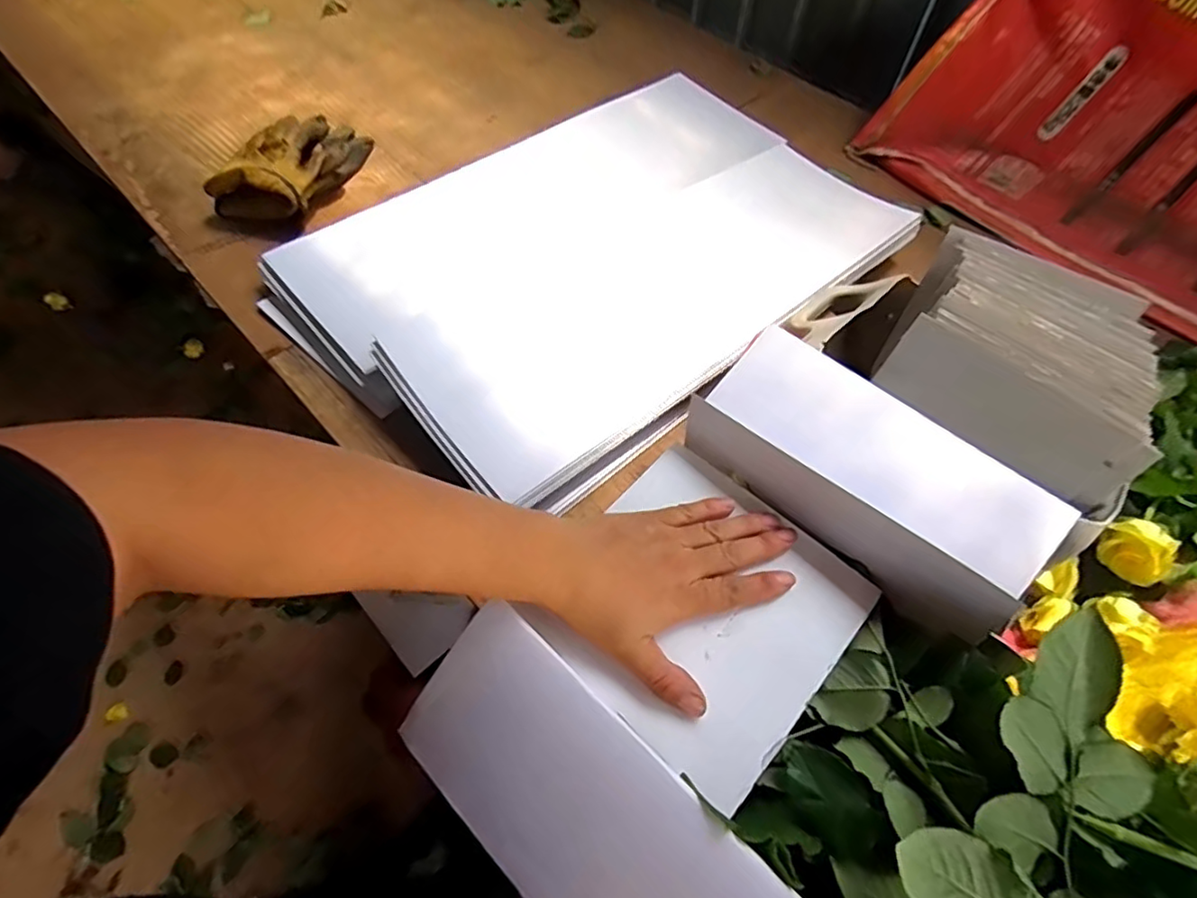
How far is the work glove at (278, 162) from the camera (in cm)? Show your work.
Edge pixels: (220, 216), (347, 126)
Real size ~ 19.3 cm
Apparent size = sqrt((347 - 220)**2 + (216 - 126)**2) = 156 px
Focal length ~ 610 px
Depth = focal length * real size / apparent size = 610 * 19.3 / 156 = 75.5 cm
